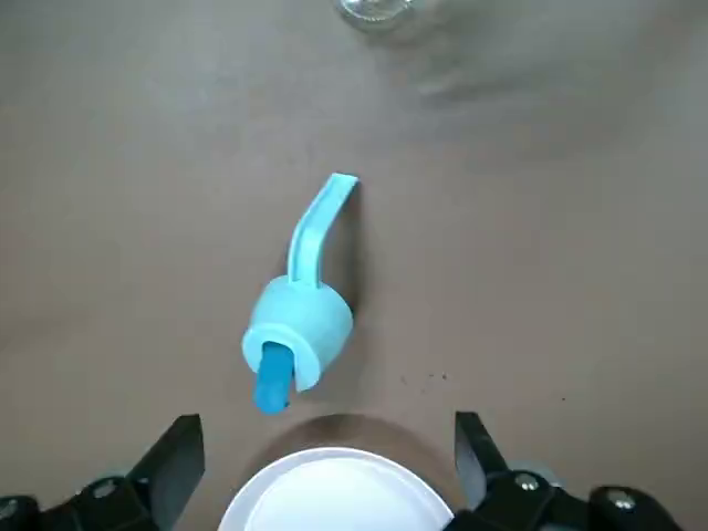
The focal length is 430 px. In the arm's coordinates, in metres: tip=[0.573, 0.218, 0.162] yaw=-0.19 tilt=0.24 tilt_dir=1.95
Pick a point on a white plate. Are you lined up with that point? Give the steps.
White plate: pixel (318, 489)
Spot straight below the gripper: (372, 360)
Gap right in the picture: about -0.039 m
Gap up in the picture: about -0.092 m
Picture right, in the arm's axes = (cos(yaw), sin(yaw)) = (cos(-0.19), sin(-0.19)) = (0.982, -0.189)
Picture up, in the arm's axes = (-sin(yaw), cos(yaw)) = (0.189, 0.982)
Move = gap right * picture right + gap up * picture up = -0.039 * (0.982, -0.189) + (-0.092) * (0.189, 0.982) = (-0.056, -0.083) m
Target = tip + move = (0.573, 0.218) + (-0.056, -0.083) = (0.517, 0.135) m
Length of the move = sqrt((-0.056)^2 + (-0.083)^2) = 0.100 m
Lined up (within 0.02 m)? 0.100 >= 0.02, so no
